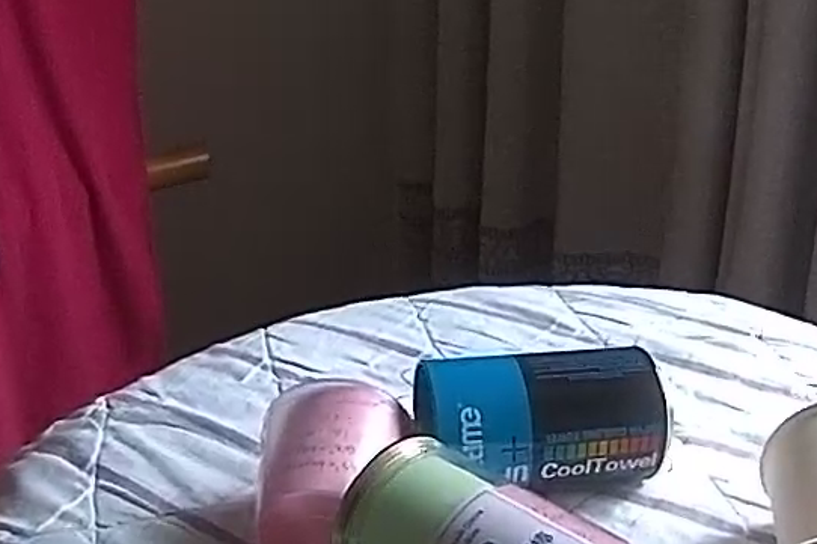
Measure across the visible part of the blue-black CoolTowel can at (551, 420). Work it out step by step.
Actual size ~ 10.8 cm
Edge pixels: (418, 429), (667, 413)
Size in the image = sqrt((667 - 418)**2 + (429 - 413)**2) = 250 px
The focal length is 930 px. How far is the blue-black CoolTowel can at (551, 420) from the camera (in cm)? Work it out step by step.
Distance from the camera = focal length * actual size / size in the image = 930 * 10.8 / 250 = 40.2 cm
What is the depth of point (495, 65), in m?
1.22
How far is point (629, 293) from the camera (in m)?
0.60
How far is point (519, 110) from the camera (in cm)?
124.7
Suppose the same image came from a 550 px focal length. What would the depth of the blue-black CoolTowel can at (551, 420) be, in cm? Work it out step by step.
Distance from the camera = focal length * actual size / size in the image = 550 * 10.8 / 250 = 23.8 cm
